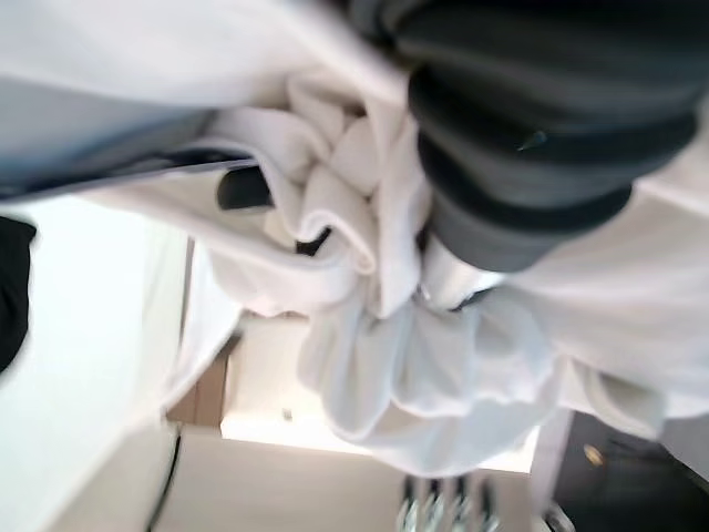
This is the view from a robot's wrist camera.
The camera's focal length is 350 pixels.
Estimate the distance that separates point (380, 187) and point (439, 394). Use mm. 60
Estimate the distance that separates point (92, 195) and point (276, 89). Use mm. 59
Estimate the distance that separates point (240, 55) and point (346, 202). Use mm. 42
Checking: how far is point (439, 394) from my camera right now (mm)? 98
Compared to point (380, 187), how much farther from the lens is point (92, 195) (mm)? 21
